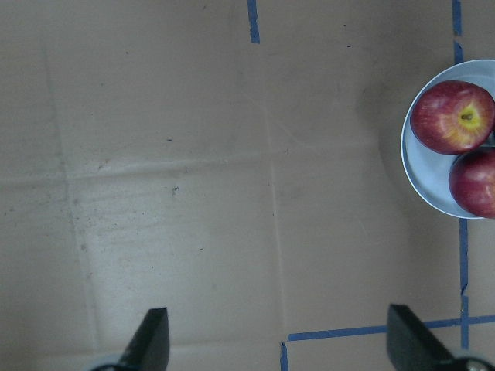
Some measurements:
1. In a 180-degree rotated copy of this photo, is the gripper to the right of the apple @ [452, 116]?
yes
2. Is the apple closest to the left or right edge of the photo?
right
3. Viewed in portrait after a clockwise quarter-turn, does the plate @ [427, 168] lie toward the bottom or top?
bottom
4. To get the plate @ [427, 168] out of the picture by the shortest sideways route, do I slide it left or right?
right
